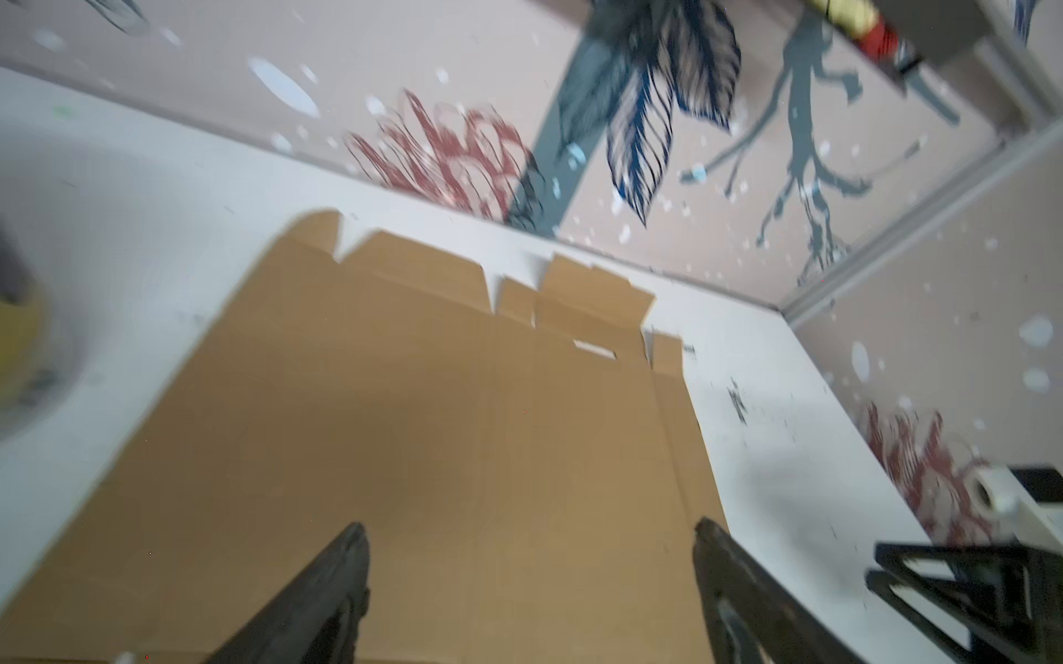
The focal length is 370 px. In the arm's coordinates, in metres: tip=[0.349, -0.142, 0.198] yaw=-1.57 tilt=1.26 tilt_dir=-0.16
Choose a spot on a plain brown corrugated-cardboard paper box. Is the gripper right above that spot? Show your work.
Plain brown corrugated-cardboard paper box: at (415, 413)
Going straight down, the gripper lands at: (387, 634)
Offset right in the image ≈ -0.011 m (measured in the arm's xy plane; from this camera angle, the point appears right of the landing spot)
Offset up in the image ≈ 0.132 m
Image right, in the arm's axes = (cos(yaw), sin(yaw)) = (cos(-1.57), sin(-1.57)) = (0.001, -1.000)
Image up, in the arm's axes = (-sin(yaw), cos(yaw)) = (1.000, 0.001)
Move = offset right × image right + offset up × image up = -0.011 × (0.001, -1.000) + 0.132 × (1.000, 0.001) = (0.132, 0.011) m
Goal = tip + move = (0.349, -0.142) + (0.132, 0.011) = (0.481, -0.131) m
Distance to move = √(0.132² + 0.011²) = 0.132 m
Lined up (within 0.02 m)? 0.132 ≥ 0.02, so no
